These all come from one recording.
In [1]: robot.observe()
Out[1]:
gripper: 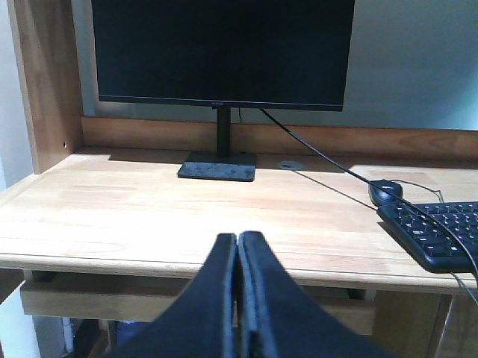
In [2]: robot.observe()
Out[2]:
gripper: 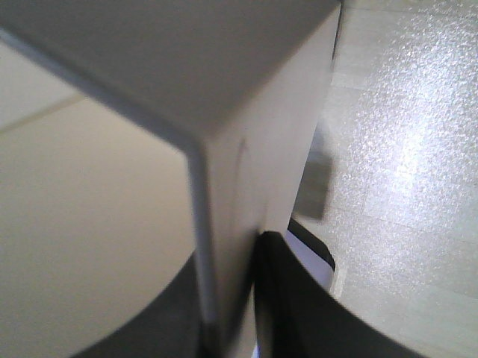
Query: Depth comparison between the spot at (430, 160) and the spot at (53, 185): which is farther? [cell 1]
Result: the spot at (430, 160)
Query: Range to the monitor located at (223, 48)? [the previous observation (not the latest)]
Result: 0.781 meters
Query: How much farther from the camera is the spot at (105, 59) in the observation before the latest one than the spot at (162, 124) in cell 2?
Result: 0.733 meters
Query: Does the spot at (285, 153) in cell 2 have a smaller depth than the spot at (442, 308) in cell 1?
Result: yes
